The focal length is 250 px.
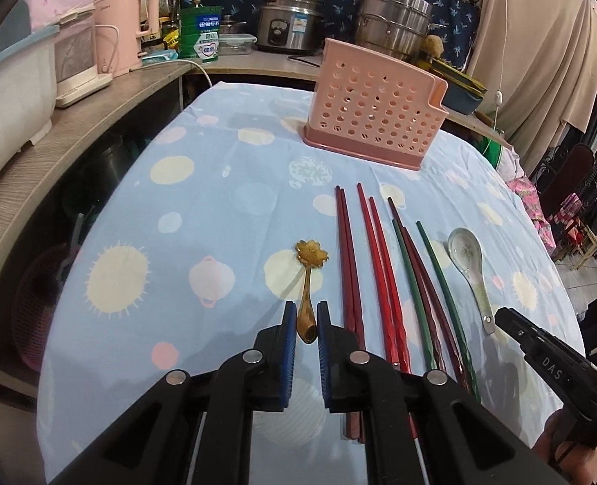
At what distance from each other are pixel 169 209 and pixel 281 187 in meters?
0.114

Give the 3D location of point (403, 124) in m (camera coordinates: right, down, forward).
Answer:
(0.136, -0.154, 0.283)

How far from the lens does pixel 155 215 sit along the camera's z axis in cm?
20.5

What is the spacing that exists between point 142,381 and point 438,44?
3.968 ft

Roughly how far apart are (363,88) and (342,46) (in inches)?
2.26

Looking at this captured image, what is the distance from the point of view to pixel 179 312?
0.157m

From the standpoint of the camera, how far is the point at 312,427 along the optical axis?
0.125 metres

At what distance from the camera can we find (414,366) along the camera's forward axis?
0.518 feet

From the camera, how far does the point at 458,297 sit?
203mm

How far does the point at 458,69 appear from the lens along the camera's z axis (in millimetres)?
782

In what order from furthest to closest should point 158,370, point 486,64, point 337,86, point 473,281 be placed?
point 486,64
point 337,86
point 473,281
point 158,370

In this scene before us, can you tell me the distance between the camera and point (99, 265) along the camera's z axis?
16.3cm

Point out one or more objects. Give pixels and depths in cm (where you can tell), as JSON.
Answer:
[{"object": "gold flower spoon", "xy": [307, 321]}, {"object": "pink utensil holder", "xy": [373, 104], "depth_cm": 26.3}]

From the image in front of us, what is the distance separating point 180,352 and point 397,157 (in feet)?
1.126

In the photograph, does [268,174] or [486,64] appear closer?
[268,174]

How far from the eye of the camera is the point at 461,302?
0.655 ft

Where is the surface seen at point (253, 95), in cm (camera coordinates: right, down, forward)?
(-8.6, -27.4, 40.9)

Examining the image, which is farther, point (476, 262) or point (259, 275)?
point (476, 262)
